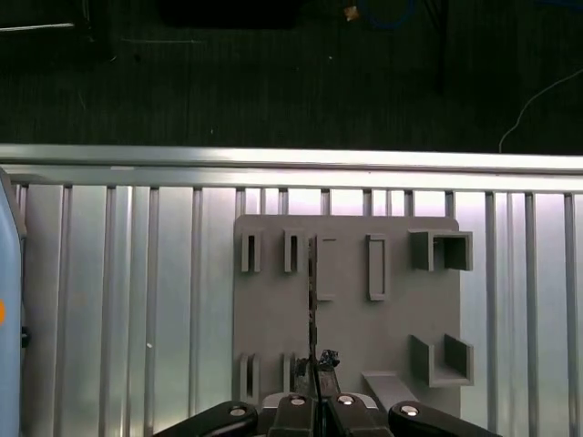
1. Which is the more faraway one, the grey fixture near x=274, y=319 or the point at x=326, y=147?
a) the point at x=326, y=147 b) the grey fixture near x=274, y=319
a)
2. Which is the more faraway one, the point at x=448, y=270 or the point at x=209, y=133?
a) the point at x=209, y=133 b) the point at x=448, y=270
a)
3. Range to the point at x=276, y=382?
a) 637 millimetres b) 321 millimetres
b)
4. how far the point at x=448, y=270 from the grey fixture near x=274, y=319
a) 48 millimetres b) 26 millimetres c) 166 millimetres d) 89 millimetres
c)
